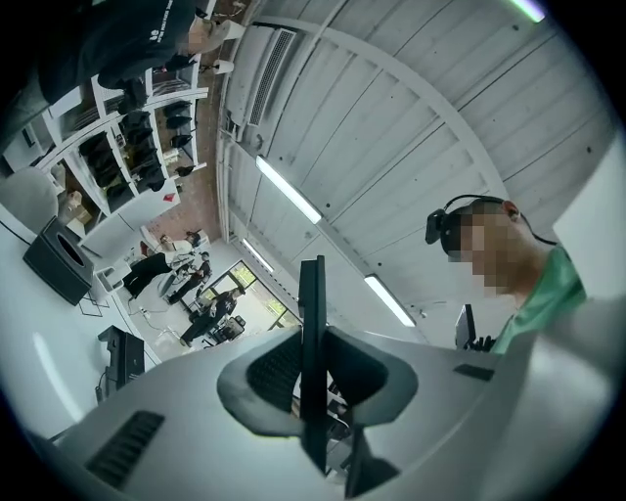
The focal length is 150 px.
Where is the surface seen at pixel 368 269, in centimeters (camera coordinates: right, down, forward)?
(91.7, 31.0, 232.1)

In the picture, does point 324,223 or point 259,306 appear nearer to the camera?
point 324,223

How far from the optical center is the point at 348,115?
125.0 centimetres

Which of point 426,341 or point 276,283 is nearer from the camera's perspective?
point 426,341

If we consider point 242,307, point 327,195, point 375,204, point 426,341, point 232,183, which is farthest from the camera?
point 242,307

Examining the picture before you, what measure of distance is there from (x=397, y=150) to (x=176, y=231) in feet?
15.76

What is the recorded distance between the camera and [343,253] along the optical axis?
7.241 feet

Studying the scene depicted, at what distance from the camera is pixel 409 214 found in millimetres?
1531

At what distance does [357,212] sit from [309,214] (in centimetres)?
65.9

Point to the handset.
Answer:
[311, 322]

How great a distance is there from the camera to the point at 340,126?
137.2cm

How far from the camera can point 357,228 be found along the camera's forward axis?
209.0 cm

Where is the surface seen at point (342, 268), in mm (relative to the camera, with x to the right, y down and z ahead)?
(590, 347, 2807)

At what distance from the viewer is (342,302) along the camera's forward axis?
11.599 feet

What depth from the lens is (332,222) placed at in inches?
90.93

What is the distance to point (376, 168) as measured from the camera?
1.46 meters

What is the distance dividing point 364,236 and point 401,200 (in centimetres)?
75.4

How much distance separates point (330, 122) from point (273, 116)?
0.96 meters
